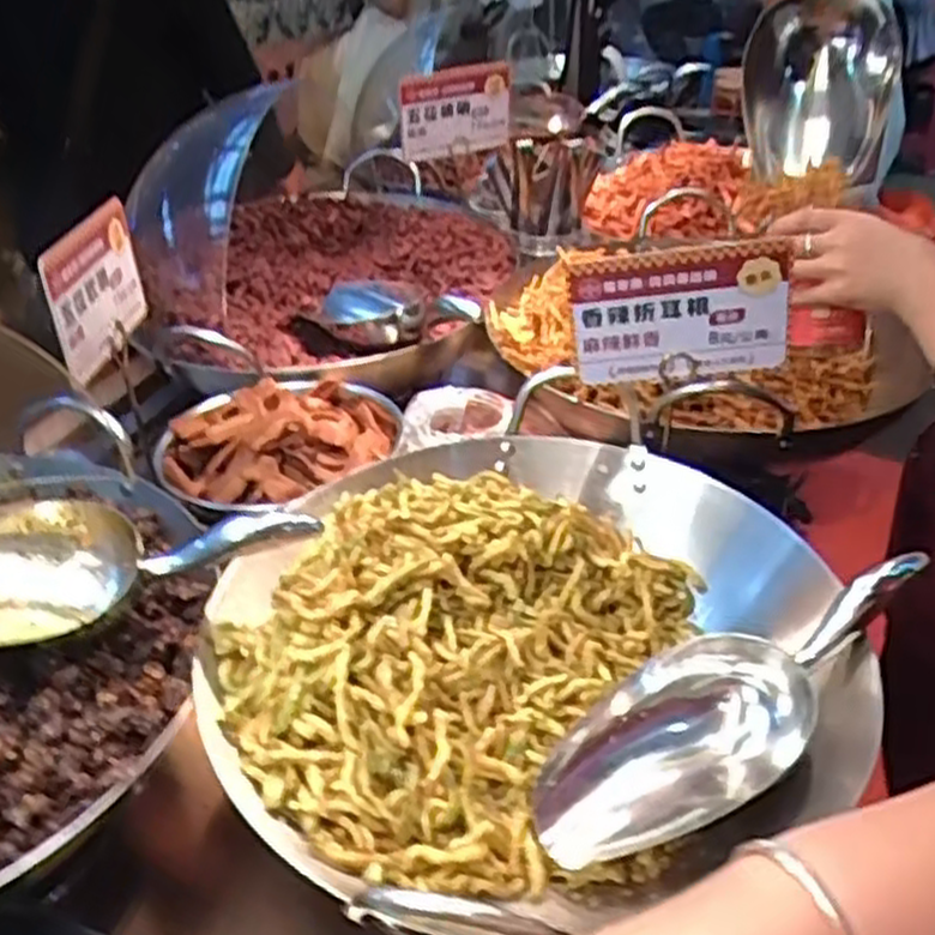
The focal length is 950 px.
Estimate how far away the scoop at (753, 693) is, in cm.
54.6
